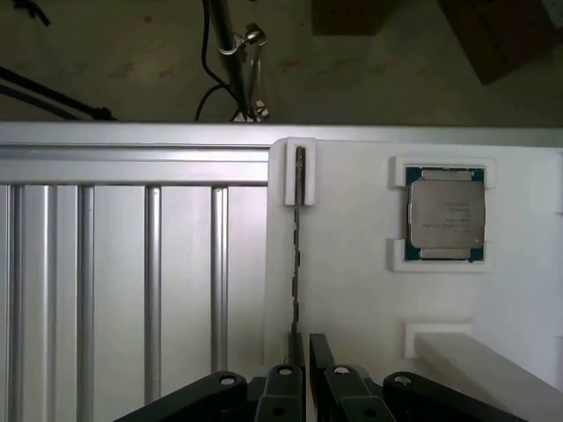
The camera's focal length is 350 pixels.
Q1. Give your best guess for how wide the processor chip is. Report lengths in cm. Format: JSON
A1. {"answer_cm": 4}

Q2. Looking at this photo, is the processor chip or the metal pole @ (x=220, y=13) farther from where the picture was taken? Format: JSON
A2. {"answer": "metal pole"}

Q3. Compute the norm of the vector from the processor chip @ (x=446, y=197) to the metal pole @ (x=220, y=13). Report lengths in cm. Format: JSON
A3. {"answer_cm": 26}

